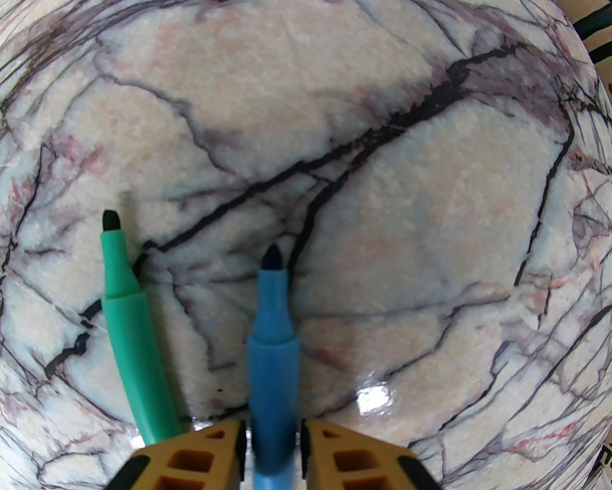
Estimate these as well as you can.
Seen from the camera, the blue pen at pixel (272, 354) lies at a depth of 7.6 centimetres.
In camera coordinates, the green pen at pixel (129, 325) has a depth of 8.4 centimetres.
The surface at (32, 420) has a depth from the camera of 10.1 centimetres.
